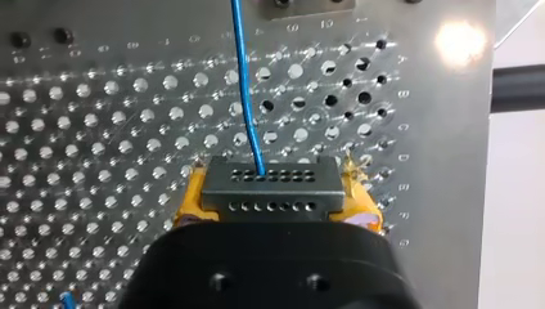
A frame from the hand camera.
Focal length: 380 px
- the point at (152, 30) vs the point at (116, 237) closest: point at (152, 30)
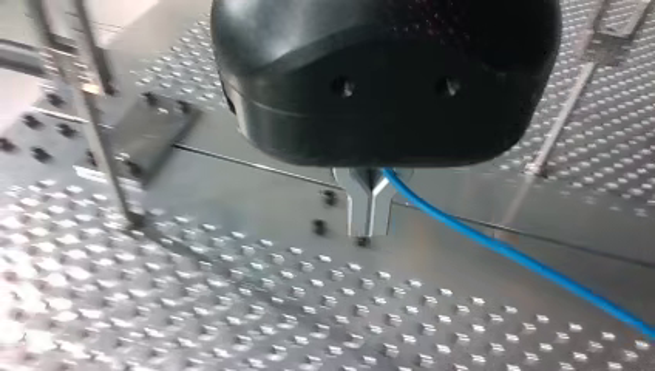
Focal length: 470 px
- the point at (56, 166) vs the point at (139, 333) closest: point at (139, 333)
